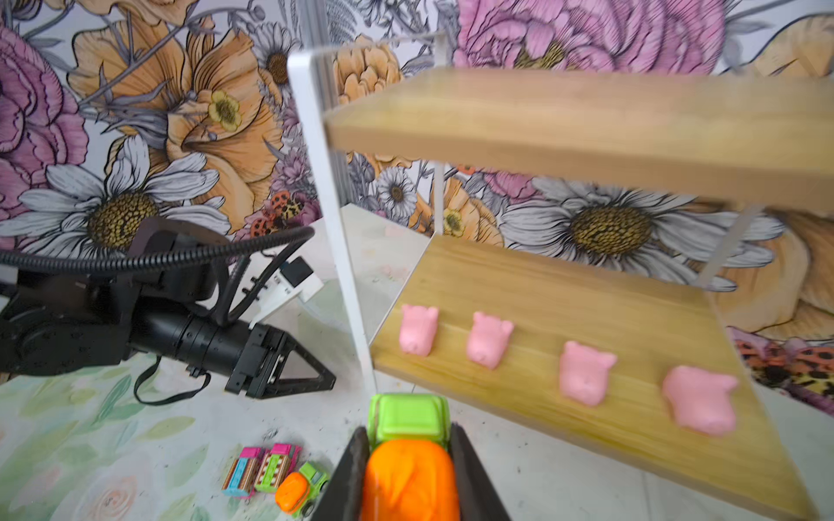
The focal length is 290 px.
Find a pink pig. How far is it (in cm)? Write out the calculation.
Pixel: (586, 364)
Opposite edges: (574, 399), (592, 347)
Size in pixels = √((592 - 574)² + (399 - 347)²) = 55 px
Actual size ≈ 3.8 cm
Depth = focal length × actual size / size in pixels = 290 × 3.8 / 55 = 20.0 cm
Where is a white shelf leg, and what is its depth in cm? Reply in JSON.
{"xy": [302, 69], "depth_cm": 12.2}
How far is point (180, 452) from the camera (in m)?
0.351
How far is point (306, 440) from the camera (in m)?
0.358
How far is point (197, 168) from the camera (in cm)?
55.9
